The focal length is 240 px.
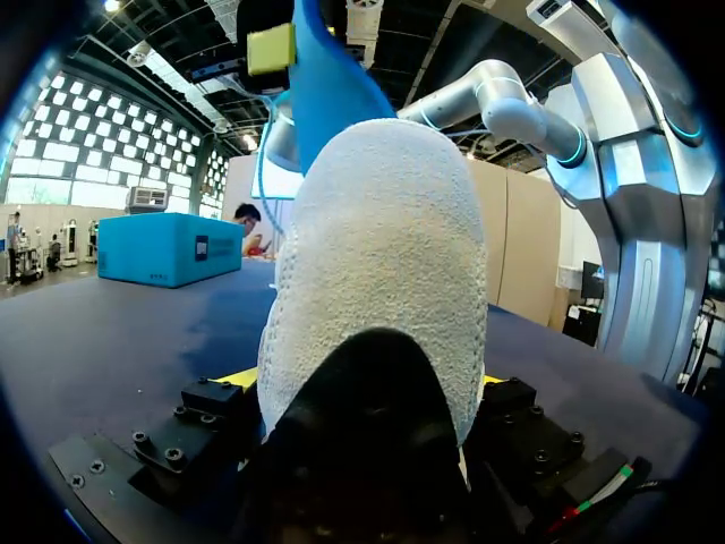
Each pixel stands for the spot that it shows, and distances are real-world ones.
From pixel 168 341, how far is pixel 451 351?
0.226 m

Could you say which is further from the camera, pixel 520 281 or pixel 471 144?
pixel 471 144

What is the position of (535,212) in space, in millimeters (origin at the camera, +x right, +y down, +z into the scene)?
(1958, -730, 2092)

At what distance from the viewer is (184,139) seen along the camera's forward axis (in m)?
4.089

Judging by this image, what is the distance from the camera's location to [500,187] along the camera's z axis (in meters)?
2.084

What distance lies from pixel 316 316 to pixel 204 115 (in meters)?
6.387

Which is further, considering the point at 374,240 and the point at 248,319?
the point at 248,319

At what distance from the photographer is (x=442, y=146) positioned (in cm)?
7.1

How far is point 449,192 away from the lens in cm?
6.7

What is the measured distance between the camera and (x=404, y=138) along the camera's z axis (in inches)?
2.74

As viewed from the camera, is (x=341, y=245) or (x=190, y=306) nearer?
(x=341, y=245)

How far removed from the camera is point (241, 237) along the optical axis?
2.205 ft

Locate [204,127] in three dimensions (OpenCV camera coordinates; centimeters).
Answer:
(-394.0, -379.2, 419.9)

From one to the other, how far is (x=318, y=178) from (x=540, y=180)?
3057 mm

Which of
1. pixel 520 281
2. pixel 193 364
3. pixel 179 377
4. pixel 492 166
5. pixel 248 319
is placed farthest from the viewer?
pixel 520 281

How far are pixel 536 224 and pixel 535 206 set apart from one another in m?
0.207

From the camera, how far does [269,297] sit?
381 mm

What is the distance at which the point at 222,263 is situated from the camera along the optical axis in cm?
55.1

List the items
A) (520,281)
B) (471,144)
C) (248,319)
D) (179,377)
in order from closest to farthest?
(179,377) → (248,319) → (520,281) → (471,144)

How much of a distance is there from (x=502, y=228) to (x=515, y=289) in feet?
2.261

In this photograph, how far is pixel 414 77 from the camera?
3199mm

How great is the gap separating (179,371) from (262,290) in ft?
1.013

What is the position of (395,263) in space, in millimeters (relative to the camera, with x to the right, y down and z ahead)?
(9, -4, 61)
